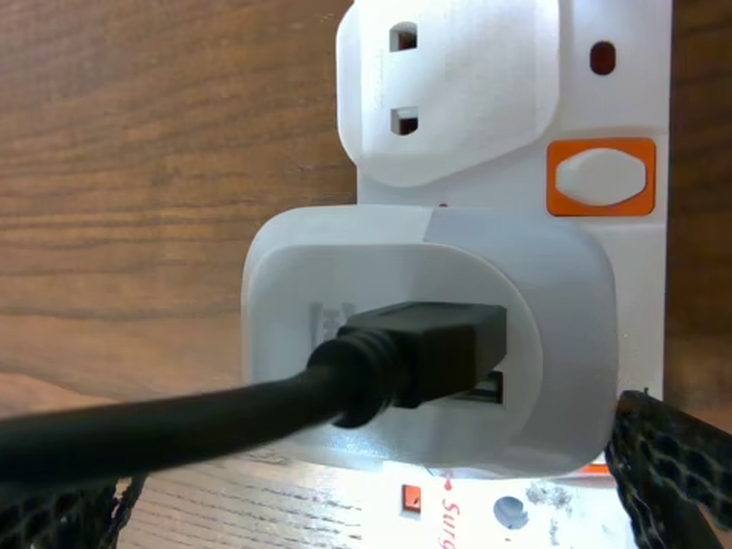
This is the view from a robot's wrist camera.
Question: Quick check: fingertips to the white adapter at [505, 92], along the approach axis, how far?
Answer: About 3.3 cm.

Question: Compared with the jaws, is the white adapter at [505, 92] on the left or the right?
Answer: Confirmed: right.

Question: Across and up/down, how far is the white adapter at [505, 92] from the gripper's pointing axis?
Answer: Go 3.2 cm right and 6.3 cm up.

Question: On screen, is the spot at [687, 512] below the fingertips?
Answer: Yes.

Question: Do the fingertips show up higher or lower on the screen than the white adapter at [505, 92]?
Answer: The fingertips are lower in the photo.

